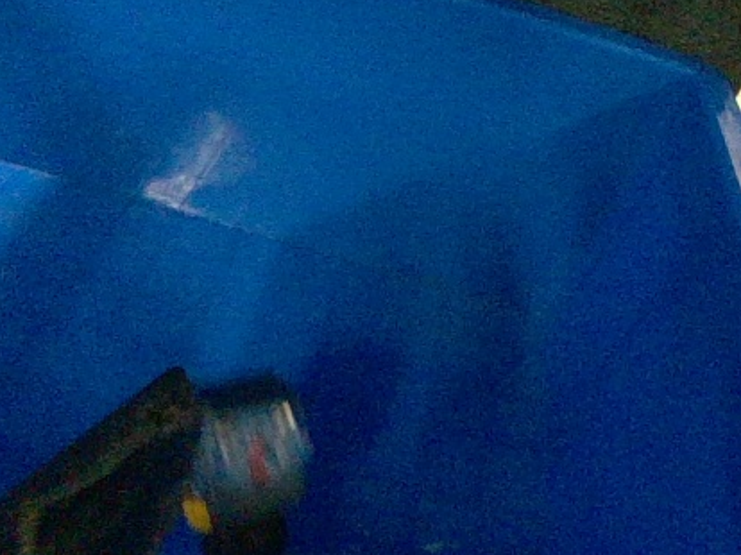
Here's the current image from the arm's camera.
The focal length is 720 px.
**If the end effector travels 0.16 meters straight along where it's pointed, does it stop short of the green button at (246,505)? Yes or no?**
No.

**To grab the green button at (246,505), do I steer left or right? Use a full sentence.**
To reach the green button at (246,505), the hand has to go left.

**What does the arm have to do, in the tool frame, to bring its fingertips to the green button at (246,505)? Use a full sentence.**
The gripper should go 0.067 meters to the left, 0.126 meters down and 0.079 meters forward.

